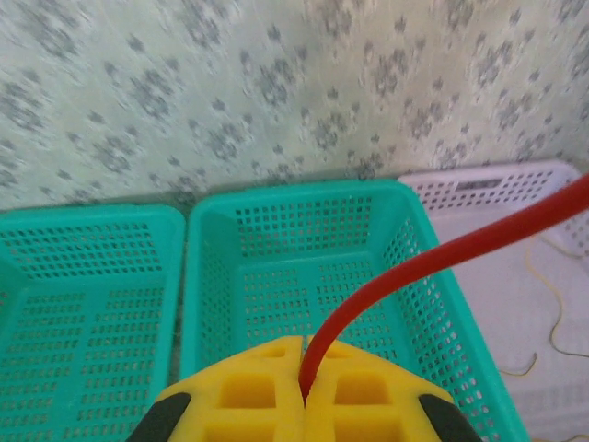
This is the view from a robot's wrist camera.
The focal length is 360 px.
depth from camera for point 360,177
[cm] Roughly 47.3 cm from the viewpoint.
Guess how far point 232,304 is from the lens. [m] About 0.436 m from the camera.
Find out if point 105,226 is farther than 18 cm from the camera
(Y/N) Y
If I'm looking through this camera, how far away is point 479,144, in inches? It's roughly 18.3 in from the lens.
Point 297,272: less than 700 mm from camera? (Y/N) Y
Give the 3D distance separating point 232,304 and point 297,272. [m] Estimated: 0.094 m.
